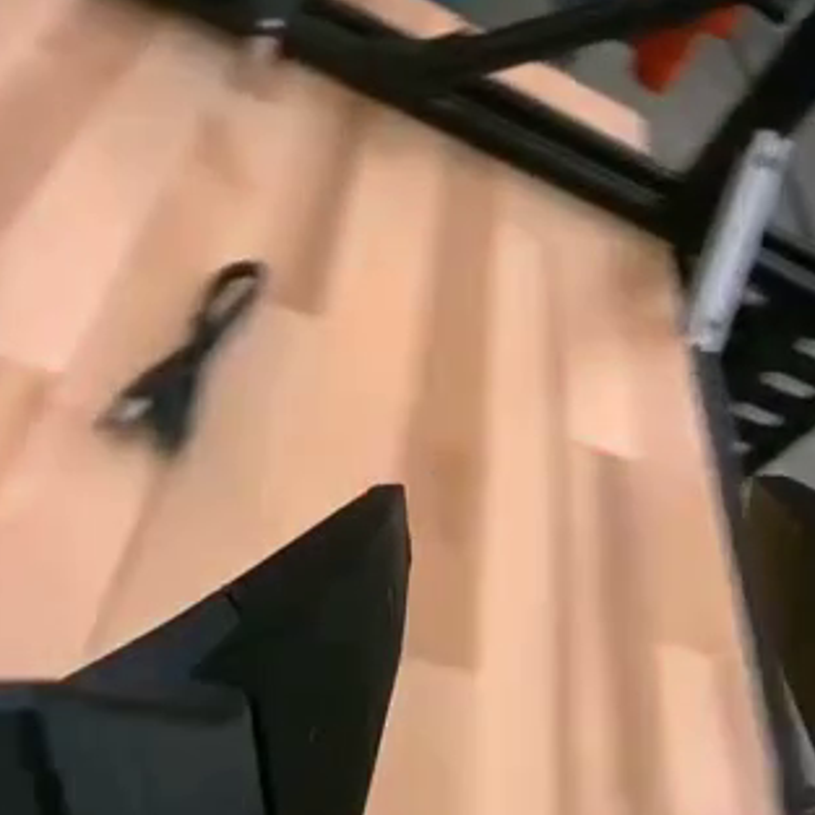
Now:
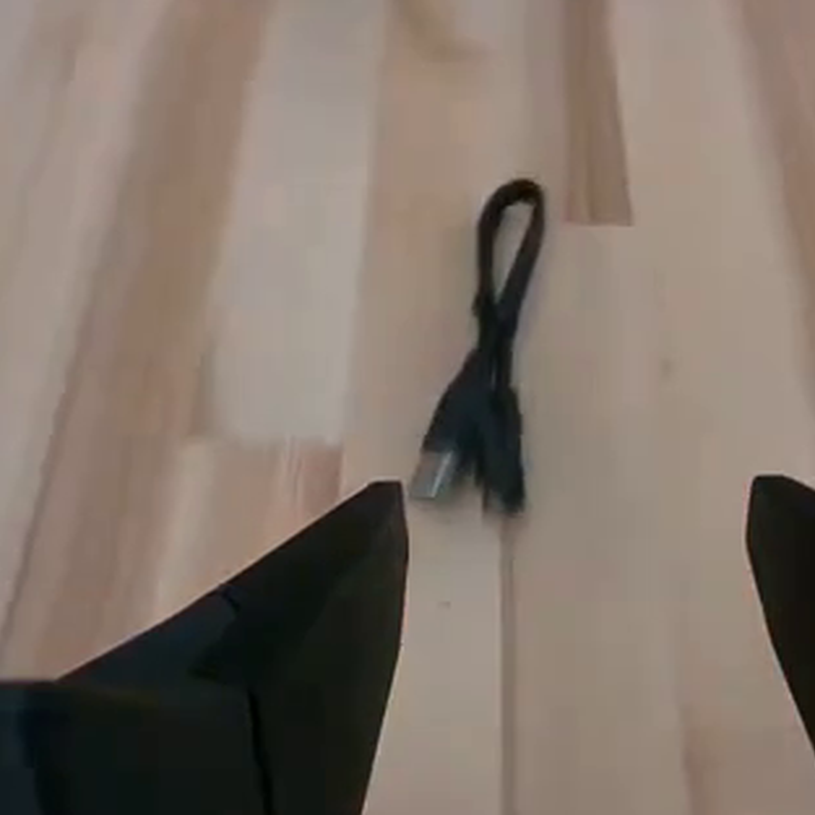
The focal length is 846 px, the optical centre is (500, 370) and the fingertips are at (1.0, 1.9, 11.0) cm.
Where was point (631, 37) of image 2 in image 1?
[360, 216]
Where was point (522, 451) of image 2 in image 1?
[188, 418]
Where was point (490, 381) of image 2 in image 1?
[186, 370]
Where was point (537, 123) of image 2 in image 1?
[277, 239]
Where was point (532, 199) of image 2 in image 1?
[256, 278]
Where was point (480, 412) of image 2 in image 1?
[173, 386]
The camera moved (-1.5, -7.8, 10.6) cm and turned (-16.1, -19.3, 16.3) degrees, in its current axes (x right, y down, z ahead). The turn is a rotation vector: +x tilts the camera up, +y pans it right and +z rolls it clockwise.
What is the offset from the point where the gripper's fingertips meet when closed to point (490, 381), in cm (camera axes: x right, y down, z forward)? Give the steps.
Same point in image 1: (186, 370)
Lens distortion: small
Corrected for the turn = (186, 370) rotated by (16.1, 19.3, -16.3) degrees = (457, 182)
Shift in y = 182 - 381 = -199 px
Pixels from centre = 182 - 370 = -188 px
Depth = (focal length × move down - pixels from centre × move ahead) / shift = (846 × (-7.8) - (-188) × 10.6) / (-199) = (-6598.8 - (-1992.8)) / (-199) = -4606 / (-199) = 23.1 cm
Right of the camera = (x - centre x) × depth / focal length = (490 - 500) × 23.1 / 846 = -0.3 cm
Down from the camera = (y - centre y) × depth / focal length = (381 - 370) × 23.1 / 846 = 0.3 cm
From the fingertips = (right, down, depth) - fingertips = (-0.3, 0.3, 23.1) - (1.0, 1.9, 11.0) = (-1.3, -1.6, 12.1) cm
If I closed now, would that point be between the fingertips? no
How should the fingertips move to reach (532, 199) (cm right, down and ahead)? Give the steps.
Same point in image 1: (256, 278)
Lens distortion: small
Corrected for the turn = (256, 278) rotated by (16.1, 19.3, -16.3) degrees = (489, 69)
Shift in y = 69 - 199 = -130 px
Pixels from centre = 69 - 370 = -301 px
Depth = (focal length × move down - pixels from centre × move ahead) / shift = (846 × (-7.8) - (-301) × 10.6) / (-130) = (-6598.8 - (-3190.6)) / (-130) = -3408.2 / (-130) = 26.2 cm
Right of the camera = (x - centre x) × depth / focal length = (532 - 500) × 26.2 / 846 = 1.0 cm
Down from the camera = (y - centre y) × depth / focal length = (199 - 370) × 26.2 / 846 = -5.3 cm
From the fingertips = (right, down, depth) - fingertips = (1.0, -5.3, 26.2) - (1.0, 1.9, 11.0) = (0.0, -7.2, 15.2) cm
If I closed now, would that point be between the fingertips? no
